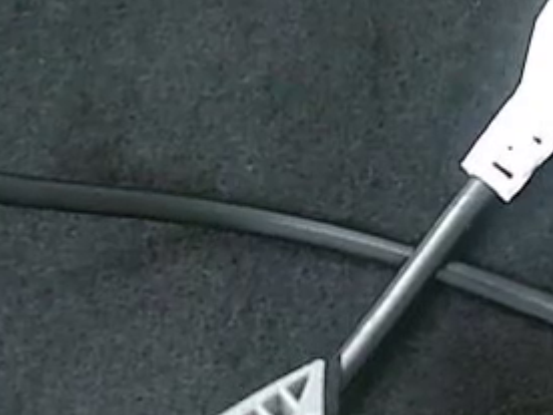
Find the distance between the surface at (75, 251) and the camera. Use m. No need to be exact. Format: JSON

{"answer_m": 0.16}

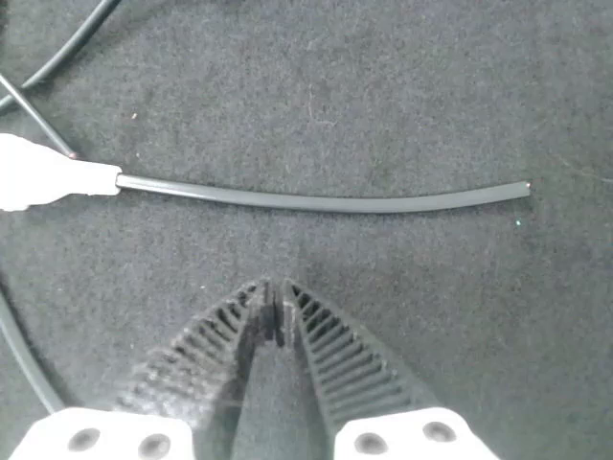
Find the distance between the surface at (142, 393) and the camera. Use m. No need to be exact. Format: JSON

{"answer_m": 0.08}

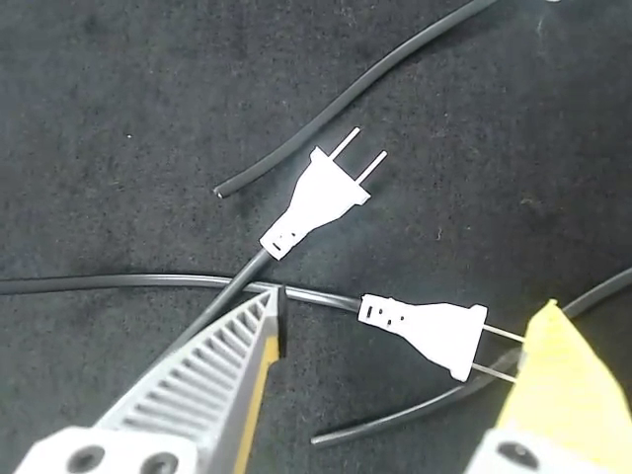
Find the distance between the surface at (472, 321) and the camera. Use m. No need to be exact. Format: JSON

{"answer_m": 0.14}

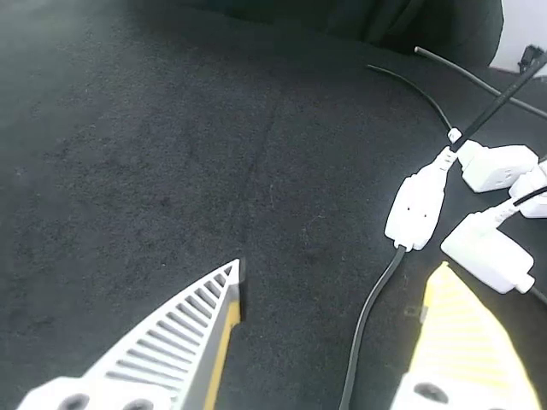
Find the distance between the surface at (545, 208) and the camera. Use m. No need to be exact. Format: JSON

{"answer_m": 0.28}

